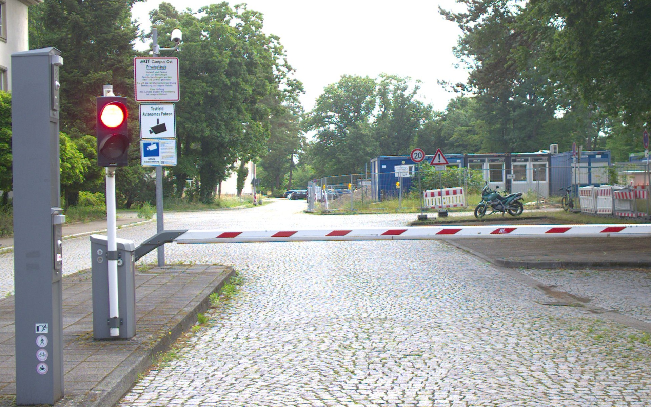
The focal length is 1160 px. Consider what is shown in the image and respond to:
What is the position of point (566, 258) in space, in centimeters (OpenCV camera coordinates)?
(465, 113, 2219)

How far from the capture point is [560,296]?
56.0 feet

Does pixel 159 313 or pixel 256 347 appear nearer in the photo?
pixel 256 347

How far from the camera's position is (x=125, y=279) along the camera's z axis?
10.2 metres

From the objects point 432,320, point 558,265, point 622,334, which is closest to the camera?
point 622,334

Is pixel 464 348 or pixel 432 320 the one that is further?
pixel 432 320

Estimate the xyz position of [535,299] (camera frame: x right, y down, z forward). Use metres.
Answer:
(2.98, 1.40, 16.30)

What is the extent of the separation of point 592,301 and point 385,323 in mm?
4864

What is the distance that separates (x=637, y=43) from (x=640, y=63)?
1.62m

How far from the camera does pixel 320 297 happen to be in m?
15.9

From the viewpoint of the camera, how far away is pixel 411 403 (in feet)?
25.9

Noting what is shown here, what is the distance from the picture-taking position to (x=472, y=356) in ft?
33.1

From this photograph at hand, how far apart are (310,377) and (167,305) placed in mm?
4472

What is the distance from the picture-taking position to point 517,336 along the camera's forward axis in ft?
37.8

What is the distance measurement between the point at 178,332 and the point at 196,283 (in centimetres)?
519

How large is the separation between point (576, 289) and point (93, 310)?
8324mm

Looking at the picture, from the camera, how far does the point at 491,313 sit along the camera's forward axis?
13915 millimetres

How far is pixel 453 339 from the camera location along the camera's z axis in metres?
11.3

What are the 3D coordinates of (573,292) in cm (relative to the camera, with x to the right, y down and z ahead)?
(381, 141, 1771)

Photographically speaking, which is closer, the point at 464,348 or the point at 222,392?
the point at 222,392

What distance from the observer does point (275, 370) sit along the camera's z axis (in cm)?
922

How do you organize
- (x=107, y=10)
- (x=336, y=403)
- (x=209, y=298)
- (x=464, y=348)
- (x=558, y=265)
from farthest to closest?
(x=107, y=10), (x=558, y=265), (x=209, y=298), (x=464, y=348), (x=336, y=403)

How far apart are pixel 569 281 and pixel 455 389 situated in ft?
37.8
